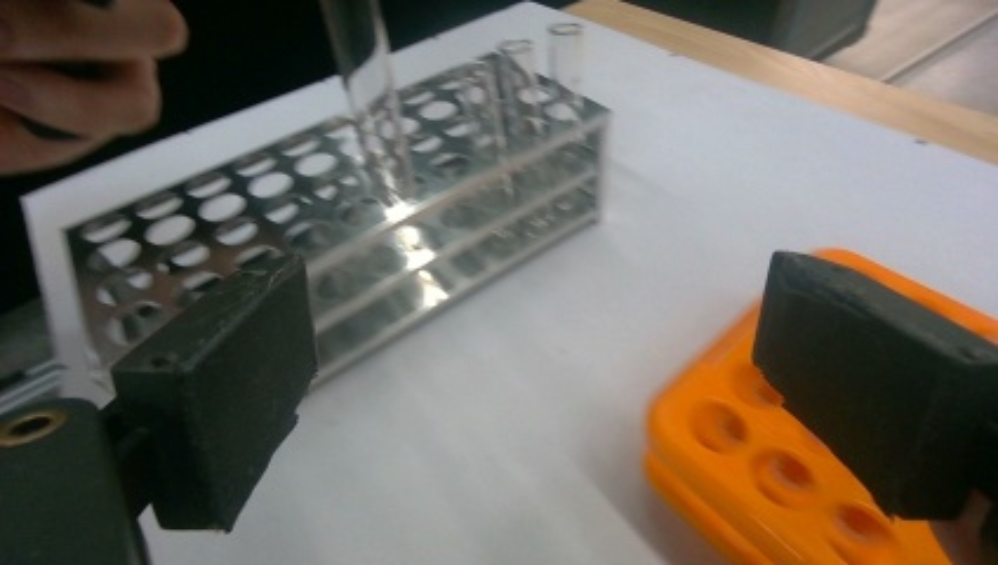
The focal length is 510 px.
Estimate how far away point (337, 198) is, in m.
0.225
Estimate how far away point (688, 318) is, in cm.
25.3
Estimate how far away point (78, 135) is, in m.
0.168
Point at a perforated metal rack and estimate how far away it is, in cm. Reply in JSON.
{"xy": [401, 255], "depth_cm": 24.0}
